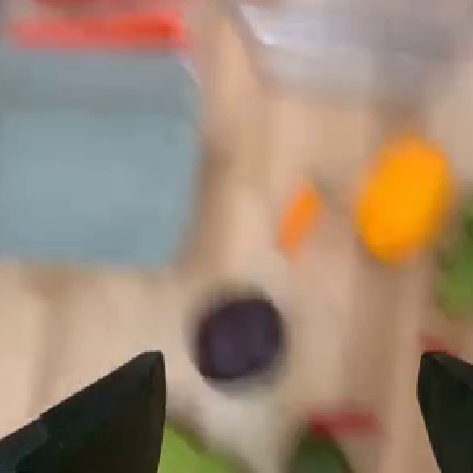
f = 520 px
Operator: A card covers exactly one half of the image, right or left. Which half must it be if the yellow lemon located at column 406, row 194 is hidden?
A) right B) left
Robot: A) right
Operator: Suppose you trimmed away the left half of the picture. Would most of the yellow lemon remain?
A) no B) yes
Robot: B) yes
